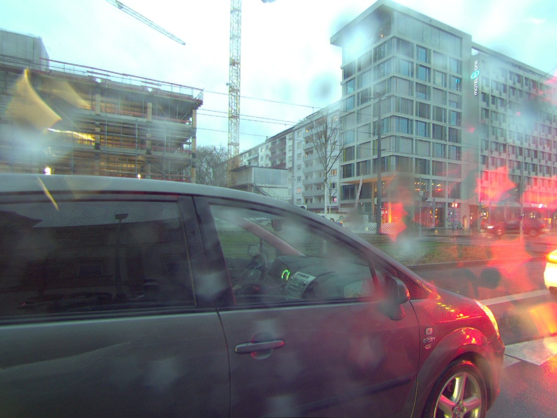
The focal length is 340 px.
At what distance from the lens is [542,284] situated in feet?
17.7

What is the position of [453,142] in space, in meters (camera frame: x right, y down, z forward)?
(32.03, -11.69, 60.96)

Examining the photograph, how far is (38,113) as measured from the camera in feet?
125

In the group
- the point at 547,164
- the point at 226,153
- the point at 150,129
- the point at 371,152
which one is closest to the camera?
the point at 150,129

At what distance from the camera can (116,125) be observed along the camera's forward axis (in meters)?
43.3

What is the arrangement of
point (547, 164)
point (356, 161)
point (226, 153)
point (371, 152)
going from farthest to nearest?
point (547, 164) → point (226, 153) → point (356, 161) → point (371, 152)

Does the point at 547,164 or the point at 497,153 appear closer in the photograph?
the point at 497,153

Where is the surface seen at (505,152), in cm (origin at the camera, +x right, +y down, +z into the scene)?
(4529, -1086, 6567)

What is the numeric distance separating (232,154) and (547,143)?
68456 mm

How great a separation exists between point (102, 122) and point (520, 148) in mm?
74881

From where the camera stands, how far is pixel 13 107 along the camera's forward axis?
37371mm

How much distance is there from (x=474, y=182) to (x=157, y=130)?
178ft

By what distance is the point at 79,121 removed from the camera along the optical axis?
42681 mm

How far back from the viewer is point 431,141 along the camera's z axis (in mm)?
58547

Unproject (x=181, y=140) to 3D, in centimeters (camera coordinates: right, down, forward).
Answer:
(-1190, -810, 4340)

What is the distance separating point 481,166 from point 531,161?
1875cm

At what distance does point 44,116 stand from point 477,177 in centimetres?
6607

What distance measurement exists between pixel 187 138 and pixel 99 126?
467 inches

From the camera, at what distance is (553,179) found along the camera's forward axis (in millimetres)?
73930

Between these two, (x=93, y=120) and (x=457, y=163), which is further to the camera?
(x=457, y=163)

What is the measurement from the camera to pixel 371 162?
5838 cm

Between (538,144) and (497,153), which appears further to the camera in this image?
(538,144)

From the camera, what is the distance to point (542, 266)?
545cm
